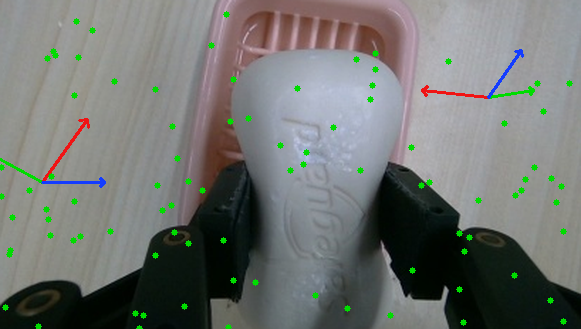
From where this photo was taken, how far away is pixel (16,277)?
15.3 centimetres

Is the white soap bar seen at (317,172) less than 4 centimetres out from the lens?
No

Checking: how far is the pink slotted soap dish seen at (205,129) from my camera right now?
12.6 centimetres

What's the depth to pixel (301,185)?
7.8 centimetres

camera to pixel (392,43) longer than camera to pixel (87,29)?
No

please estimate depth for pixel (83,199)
15.4 centimetres

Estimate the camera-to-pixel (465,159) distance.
15.5 centimetres

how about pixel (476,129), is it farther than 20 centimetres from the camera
No

